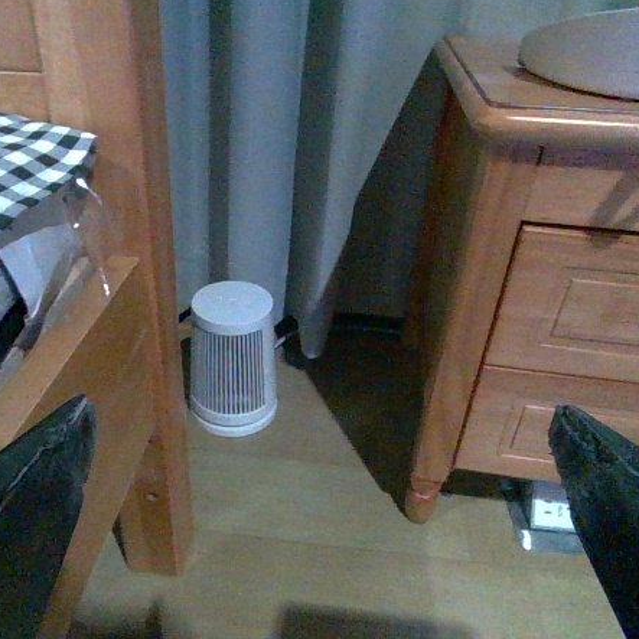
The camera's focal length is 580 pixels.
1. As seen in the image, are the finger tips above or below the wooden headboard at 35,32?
In the image, the finger tips are below the wooden headboard at 35,32.
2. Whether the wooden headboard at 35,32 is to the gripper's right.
No.
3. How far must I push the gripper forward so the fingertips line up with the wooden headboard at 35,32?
Looks like 29.6 cm.
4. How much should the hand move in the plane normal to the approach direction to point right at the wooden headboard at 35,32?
It's 14.8 cm left and 3.8 cm up.
